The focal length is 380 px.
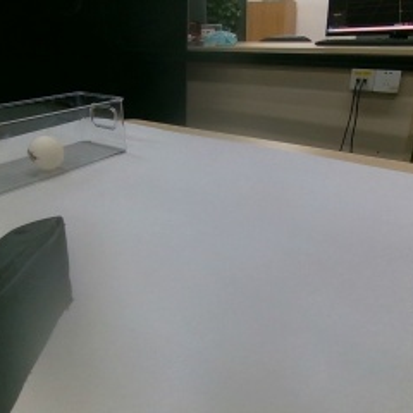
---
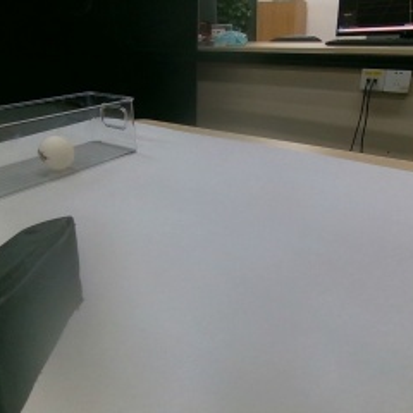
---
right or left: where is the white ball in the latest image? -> left
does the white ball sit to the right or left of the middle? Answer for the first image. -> left
